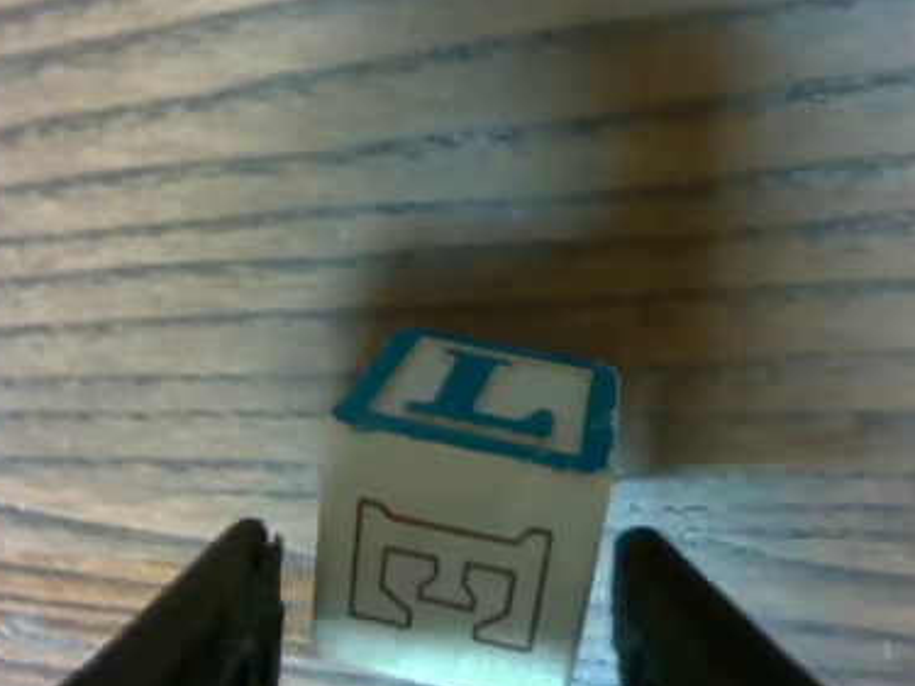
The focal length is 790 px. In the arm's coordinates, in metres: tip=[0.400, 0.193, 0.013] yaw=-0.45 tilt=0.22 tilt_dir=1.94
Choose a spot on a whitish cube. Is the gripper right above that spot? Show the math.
Whitish cube: pixel (474, 499)
Where the gripper would land: (464, 565)
Error right in the image ≈ 0.002 m
Error up in the image ≈ 0.016 m
Image right, in the arm's axes = (cos(yaw), sin(yaw)) = (cos(-0.45), sin(-0.45)) = (0.900, -0.435)
Image up, in the arm's axes = (-sin(yaw), cos(yaw)) = (0.435, 0.900)
Move = error right · image right + error up · image up = 0.002 · (0.900, -0.435) + 0.016 · (0.435, 0.900) = (0.009, 0.014) m
Goal = tip + move = (0.400, 0.193) + (0.009, 0.014) = (0.409, 0.207) m
Length of the move = √(0.009² + 0.014²) = 0.017 m
Lined up (within 0.02 m)? 0.017 < 0.02, so yes
